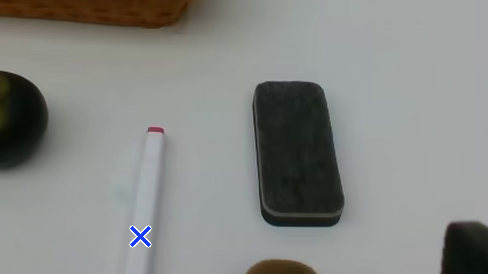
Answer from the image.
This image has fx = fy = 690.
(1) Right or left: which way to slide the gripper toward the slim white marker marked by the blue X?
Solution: Left
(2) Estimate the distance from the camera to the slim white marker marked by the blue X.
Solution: 41.4 centimetres
